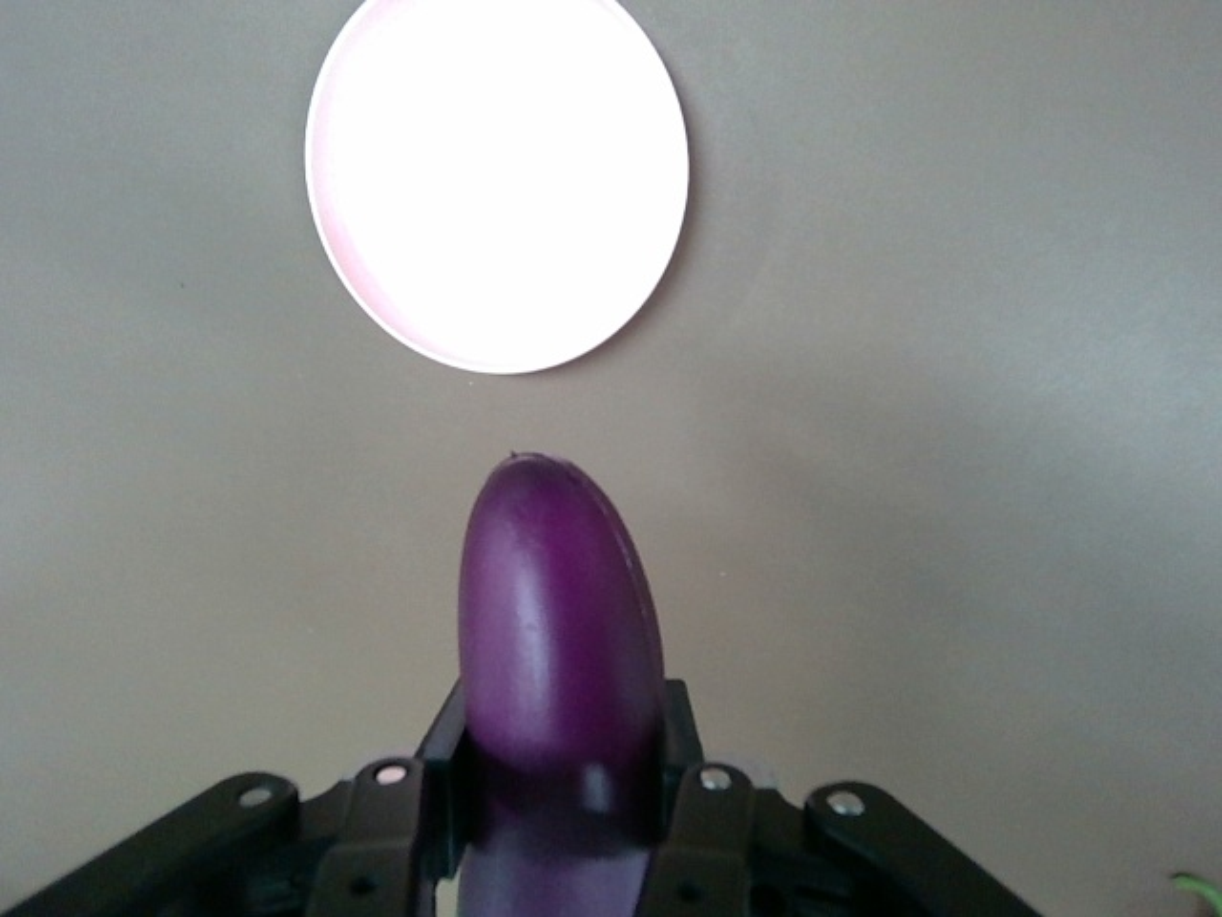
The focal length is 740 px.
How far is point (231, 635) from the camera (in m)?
0.51
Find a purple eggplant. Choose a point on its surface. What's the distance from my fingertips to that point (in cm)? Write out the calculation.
Where the fingertips would meet: pixel (570, 746), depth ≈ 16.4 cm
Purple eggplant: pixel (558, 621), depth ≈ 12.2 cm
Forward = object depth - fingertip depth = 12.2 - 16.4 = -4.2 cm
Right of the fingertips ≈ 0.1 cm
Down from the fingertips ≈ -3.7 cm
Straight-line distance = sqrt(forward^2 + right^2 + down^2) = sqrt((-4.2)^2 + 0.1^2 + (-3.7)^2) = 5.6 cm
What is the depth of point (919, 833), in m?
0.10
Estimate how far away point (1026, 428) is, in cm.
39.0
